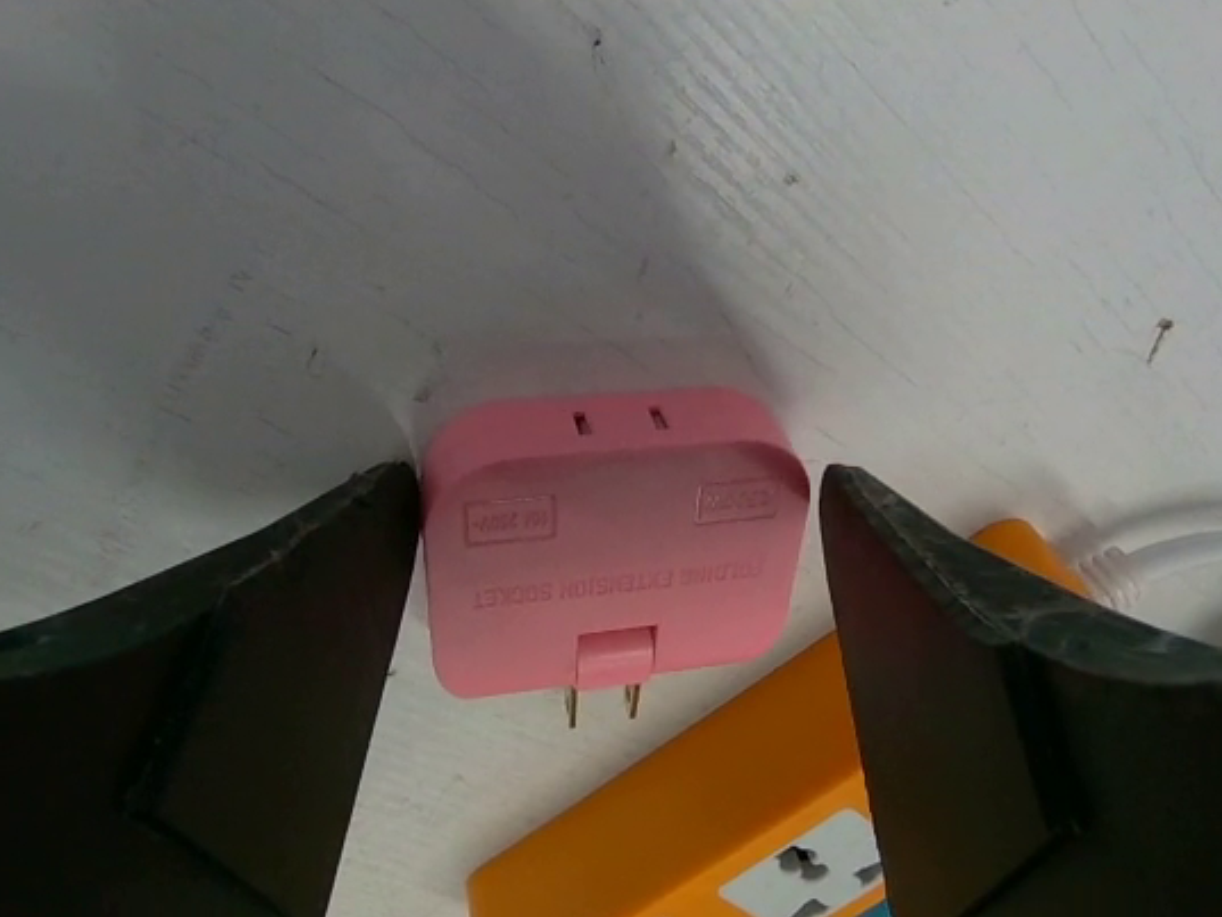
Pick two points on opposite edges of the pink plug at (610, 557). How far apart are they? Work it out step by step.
Actual size ≈ 6.2 cm
Edges: (427, 569), (799, 546)
Size in the image = √((799 − 427)² + (569 − 546)²) = 373 px
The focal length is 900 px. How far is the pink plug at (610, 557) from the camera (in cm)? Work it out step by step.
Depth = focal length × actual size ÷ size in the image = 900 × 6.2 ÷ 373 = 15.0 cm
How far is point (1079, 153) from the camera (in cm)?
15.0
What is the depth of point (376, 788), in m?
0.189
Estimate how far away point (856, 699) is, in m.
0.120
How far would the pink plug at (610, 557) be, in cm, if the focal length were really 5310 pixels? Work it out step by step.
Depth = focal length × actual size ÷ size in the image = 5310 × 6.2 ÷ 373 = 88.3 cm
